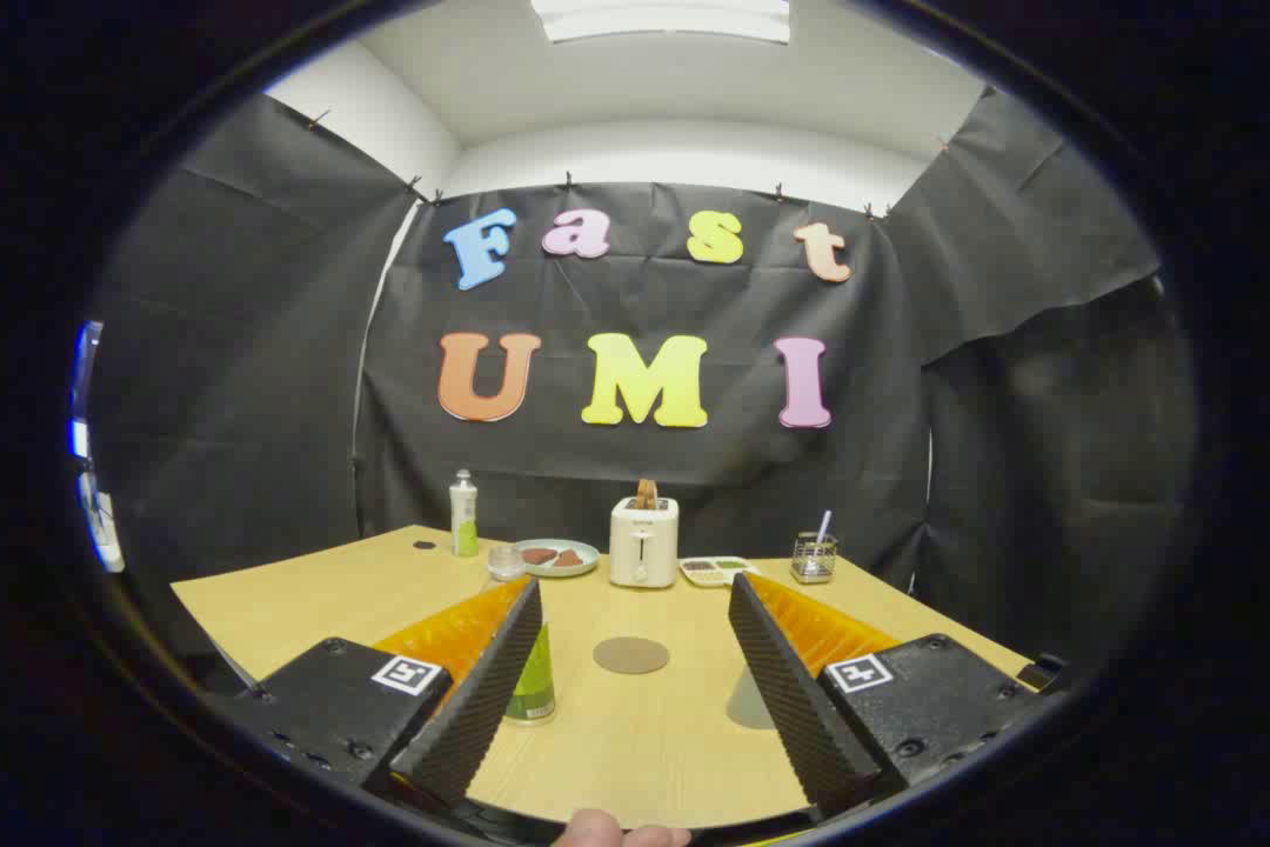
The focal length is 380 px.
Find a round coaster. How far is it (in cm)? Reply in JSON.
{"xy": [632, 654], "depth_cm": 38.4}
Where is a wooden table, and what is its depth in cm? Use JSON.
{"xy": [347, 601], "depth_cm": 38.1}
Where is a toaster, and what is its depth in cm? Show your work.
Location: (643, 541)
Endpoints: (610, 542), (676, 542)
Apparent span = 676 - 610 = 66 px
Physical span: about 11.7 cm
Distance = focal length * physical span / apparent span = 380 * 11.7 / 66 = 67.4 cm
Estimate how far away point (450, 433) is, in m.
0.97
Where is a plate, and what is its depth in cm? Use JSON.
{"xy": [557, 558], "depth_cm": 77.8}
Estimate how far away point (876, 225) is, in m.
1.03
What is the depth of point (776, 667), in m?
0.08
